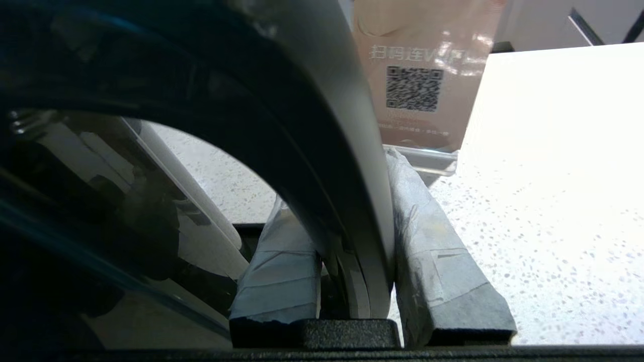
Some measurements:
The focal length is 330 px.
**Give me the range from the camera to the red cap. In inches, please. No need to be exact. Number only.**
not in frame

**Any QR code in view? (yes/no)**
yes

